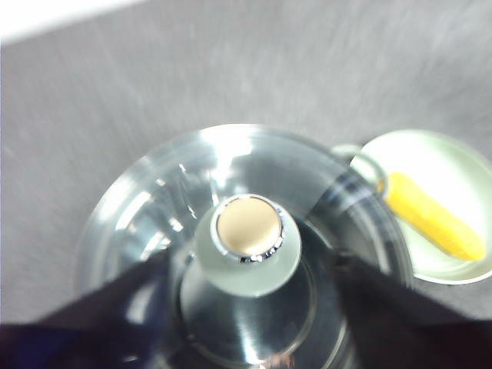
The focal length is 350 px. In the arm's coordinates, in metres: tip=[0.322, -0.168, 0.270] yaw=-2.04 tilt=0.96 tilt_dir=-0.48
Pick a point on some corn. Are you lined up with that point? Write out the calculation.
Corn: at (407, 200)
Where the gripper would land, going straight down: (249, 360)
Offset right in the image ≈ 0.181 m
Offset up in the image ≈ 0.160 m
Image right, in the arm's axes = (cos(yaw), sin(yaw)) = (cos(-2.04), sin(-2.04)) = (-0.452, -0.892)
Image up, in the arm's axes = (-sin(yaw), cos(yaw)) = (0.892, -0.452)
Move = offset right × image right + offset up × image up = 0.181 × (-0.452, -0.892) + 0.160 × (0.892, -0.452) = (0.061, -0.234) m
New position = tip + move = (0.322, -0.168) + (0.061, -0.234) = (0.383, -0.402) m
Distance to move = √(0.061² + (-0.234)²) = 0.242 m
Lined up (within 0.02 m)? 0.242 ≥ 0.02, so no
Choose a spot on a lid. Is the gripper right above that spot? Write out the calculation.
Lid: at (262, 181)
Where the gripper would land, going straight down: (249, 360)
Offset right in the image ≈ 0.012 m
Offset up in the image ≈ 0.132 m
Image right, in the arm's axes = (cos(yaw), sin(yaw)) = (cos(-2.04), sin(-2.04)) = (-0.452, -0.892)
Image up, in the arm's axes = (-sin(yaw), cos(yaw)) = (0.892, -0.452)
Move = offset right × image right + offset up × image up = 0.012 × (-0.452, -0.892) + 0.132 × (0.892, -0.452) = (0.112, -0.070) m
New position = tip + move = (0.322, -0.168) + (0.112, -0.070) = (0.434, -0.238) m
Distance to move = √(0.112² + (-0.070)²) = 0.132 m
Lined up (within 0.02 m)? 0.132 ≥ 0.02, so no
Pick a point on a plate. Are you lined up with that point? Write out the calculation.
Plate: at (448, 169)
Where the gripper would land, going straight down: (249, 360)
Offset right in the image ≈ 0.264 m
Offset up in the image ≈ 0.229 m
Image right, in the arm's axes = (cos(yaw), sin(yaw)) = (cos(-2.04), sin(-2.04)) = (-0.452, -0.892)
Image up, in the arm's axes = (-sin(yaw), cos(yaw)) = (0.892, -0.452)
Move = offset right × image right + offset up × image up = 0.264 × (-0.452, -0.892) + 0.229 × (0.892, -0.452) = (0.085, -0.339) m
New position = tip + move = (0.322, -0.168) + (0.085, -0.339) = (0.407, -0.507) m
Distance to move = √(0.085² + (-0.339)²) = 0.349 m
Lined up (within 0.02 m)? 0.349 ≥ 0.02, so no
